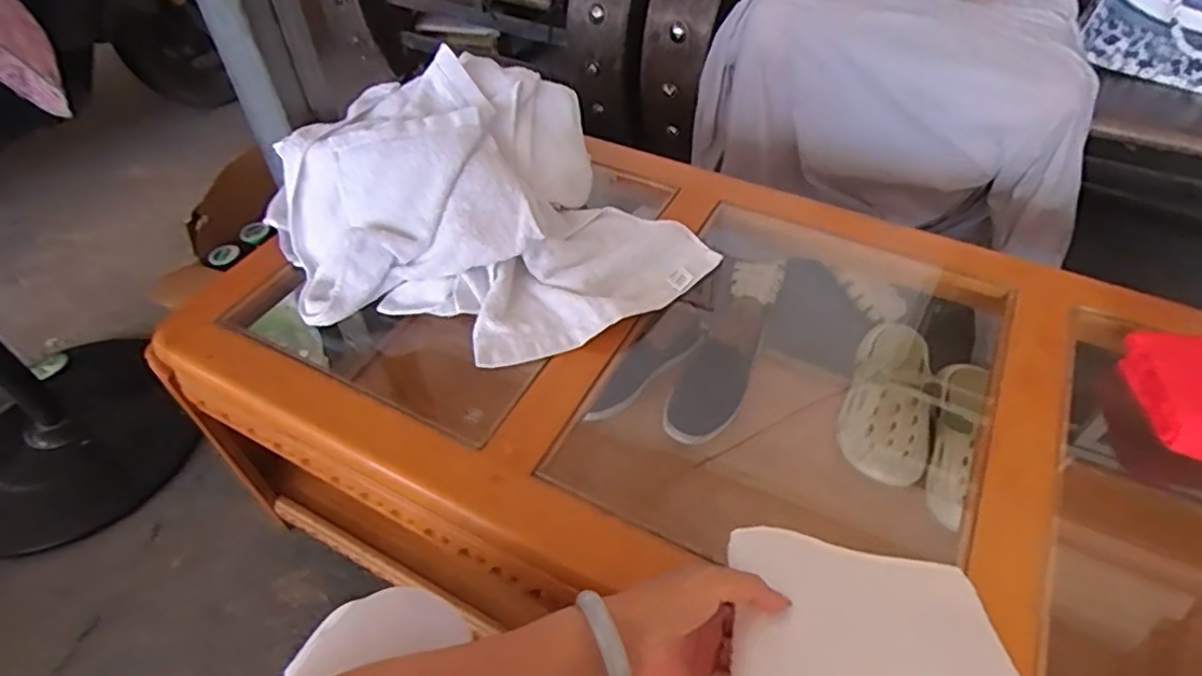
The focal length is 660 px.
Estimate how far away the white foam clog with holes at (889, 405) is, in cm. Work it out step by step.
Edges: (893, 322), (884, 484)
Actual size ≈ 23.2 cm
Size in the image = √((893 - 884)² + (484 - 322)²) = 162 px
Distance from the camera = focal length · actual size / size in the image = 660 · 23.2 / 162 = 94.5 cm
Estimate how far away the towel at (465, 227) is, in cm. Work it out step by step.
Edges: (276, 144), (720, 259)
Actual size ≈ 50.2 cm
Size in the image = √((720 - 276)² + (259 - 144)²) = 459 px
Distance from the camera = focal length · actual size / size in the image = 660 · 50.2 / 459 = 72.2 cm
